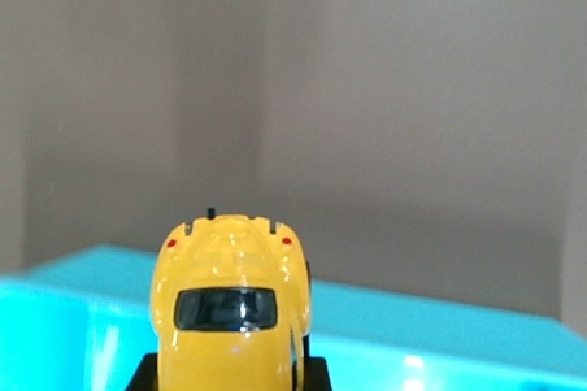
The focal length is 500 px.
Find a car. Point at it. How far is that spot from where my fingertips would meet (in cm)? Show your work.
Where the fingertips would meet: pixel (237, 385), depth ≈ 16.4 cm
Car: pixel (231, 281), depth ≈ 13.0 cm
Ahead = object depth - fingertip depth = 13.0 - 16.4 = -3.4 cm
Right of the fingertips ≈ 0.1 cm
Down from the fingertips ≈ -3.9 cm
Total distance = sqrt(ahead^2 + right^2 + down^2) = sqrt((-3.4)^2 + 0.1^2 + (-3.9)^2) = 5.2 cm
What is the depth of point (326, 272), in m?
0.309
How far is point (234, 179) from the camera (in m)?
0.305
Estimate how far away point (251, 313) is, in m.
0.127
